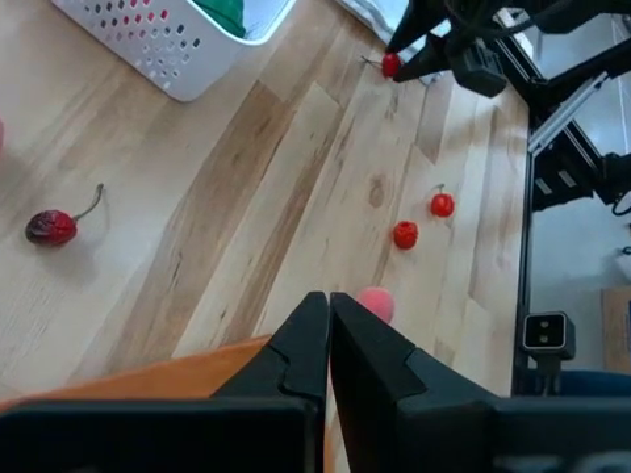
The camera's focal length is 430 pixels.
[request] Tell me which of the point at (23, 321) and the point at (30, 417) is more distant from the lens.
[reply] The point at (23, 321)
[request] Estimate depth: the dark stemmed cherry near (53, 226).
[reply] 207 millimetres
[request] Say the depth of the point at (487, 120).
[reply] 609 millimetres
[request] Tell me the distance from the viewpoint to the point at (285, 273).
[reply] 315 millimetres
